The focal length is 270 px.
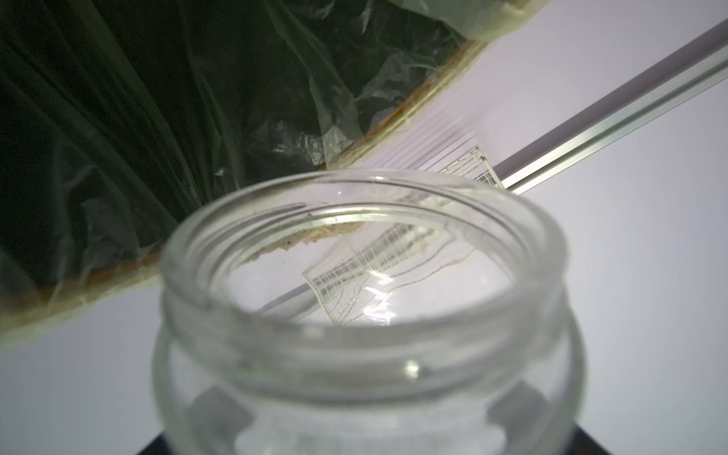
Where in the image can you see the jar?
[362,321]

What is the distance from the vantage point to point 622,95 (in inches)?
13.03

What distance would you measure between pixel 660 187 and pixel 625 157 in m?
0.055

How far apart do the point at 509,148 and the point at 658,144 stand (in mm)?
161

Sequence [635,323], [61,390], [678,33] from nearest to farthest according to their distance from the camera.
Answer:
[678,33]
[635,323]
[61,390]

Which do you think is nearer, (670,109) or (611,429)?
(670,109)

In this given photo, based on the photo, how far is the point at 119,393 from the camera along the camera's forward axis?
19.49 inches

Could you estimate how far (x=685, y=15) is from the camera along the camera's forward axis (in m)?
0.299

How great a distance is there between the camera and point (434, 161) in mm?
440

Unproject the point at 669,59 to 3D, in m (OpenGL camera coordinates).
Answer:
(0.360, 0.185, -0.310)

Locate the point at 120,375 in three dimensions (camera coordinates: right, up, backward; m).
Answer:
(-0.447, -0.253, -0.504)

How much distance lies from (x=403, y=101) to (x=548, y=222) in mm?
307

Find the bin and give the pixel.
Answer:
(112, 113)

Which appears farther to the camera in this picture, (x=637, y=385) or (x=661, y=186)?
(x=637, y=385)

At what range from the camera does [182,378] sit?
2.79 inches

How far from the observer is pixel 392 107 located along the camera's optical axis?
172 mm

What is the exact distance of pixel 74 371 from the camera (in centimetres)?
46.3

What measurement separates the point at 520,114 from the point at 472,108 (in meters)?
0.066

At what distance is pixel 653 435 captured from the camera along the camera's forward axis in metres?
0.390
